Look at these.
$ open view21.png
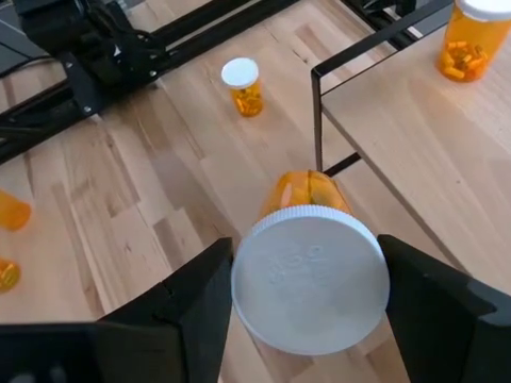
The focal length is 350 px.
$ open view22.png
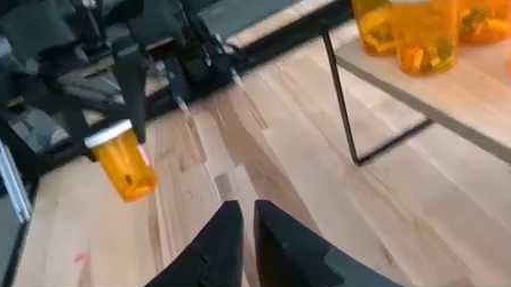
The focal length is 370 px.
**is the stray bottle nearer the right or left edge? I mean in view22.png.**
left

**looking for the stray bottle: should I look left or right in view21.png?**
right

